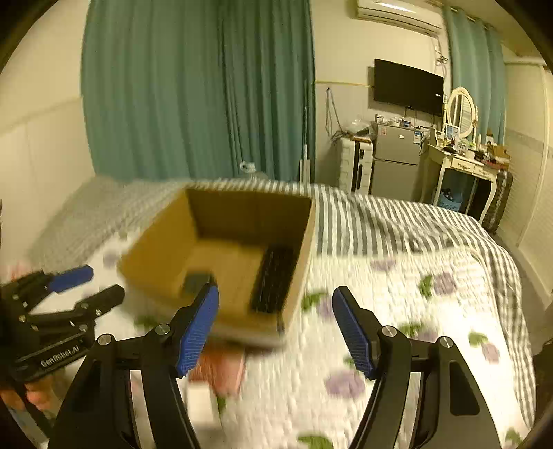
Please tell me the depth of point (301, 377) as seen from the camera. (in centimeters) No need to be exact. Roughly 20 centimeters.
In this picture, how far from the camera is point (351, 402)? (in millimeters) Roughly 167 millimeters.
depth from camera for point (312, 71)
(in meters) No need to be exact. Roughly 1.59 meters.
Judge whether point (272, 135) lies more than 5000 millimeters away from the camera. No.
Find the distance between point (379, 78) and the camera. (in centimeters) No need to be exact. Roughly 138 centimeters.
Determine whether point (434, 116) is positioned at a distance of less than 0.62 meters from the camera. No.
